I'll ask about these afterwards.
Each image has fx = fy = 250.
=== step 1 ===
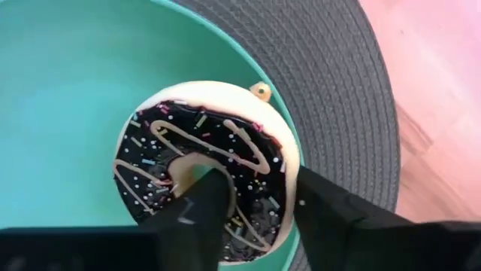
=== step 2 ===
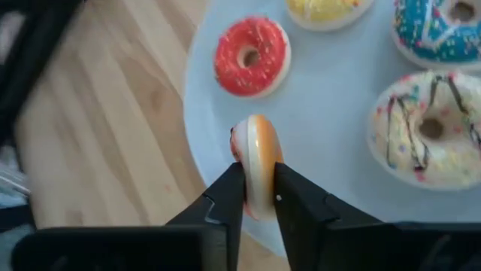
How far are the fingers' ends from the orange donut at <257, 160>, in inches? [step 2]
0.5 inches

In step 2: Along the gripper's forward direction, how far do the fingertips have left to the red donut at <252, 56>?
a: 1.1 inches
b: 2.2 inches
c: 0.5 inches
b: 2.2 inches

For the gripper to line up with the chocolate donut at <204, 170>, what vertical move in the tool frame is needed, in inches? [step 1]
Up by 0.4 inches

